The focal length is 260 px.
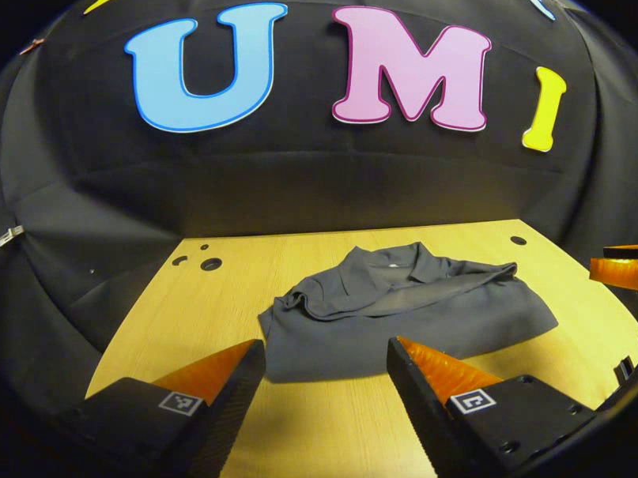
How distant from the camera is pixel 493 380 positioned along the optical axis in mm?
76

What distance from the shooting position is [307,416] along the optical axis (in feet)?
0.77

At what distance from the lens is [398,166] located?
522mm

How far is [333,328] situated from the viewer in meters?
0.36

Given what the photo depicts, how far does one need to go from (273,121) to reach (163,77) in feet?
0.87

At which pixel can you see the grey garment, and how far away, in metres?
(408, 312), 0.395 metres

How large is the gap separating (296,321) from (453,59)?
0.64 meters

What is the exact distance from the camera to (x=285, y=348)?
1.060 ft

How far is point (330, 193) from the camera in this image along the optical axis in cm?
57.2

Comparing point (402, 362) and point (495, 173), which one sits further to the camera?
point (495, 173)

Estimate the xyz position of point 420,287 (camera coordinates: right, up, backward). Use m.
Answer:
(0.191, -0.107, -0.445)

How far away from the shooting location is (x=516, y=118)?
0.42 m

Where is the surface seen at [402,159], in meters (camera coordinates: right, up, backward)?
(0.184, 0.196, -0.509)

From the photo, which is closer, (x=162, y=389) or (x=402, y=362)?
(x=162, y=389)

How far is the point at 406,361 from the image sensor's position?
0.373ft

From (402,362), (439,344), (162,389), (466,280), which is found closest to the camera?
(162,389)

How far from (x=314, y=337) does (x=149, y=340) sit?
0.29 metres

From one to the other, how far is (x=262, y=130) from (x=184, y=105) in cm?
17.5

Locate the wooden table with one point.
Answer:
(325, 430)
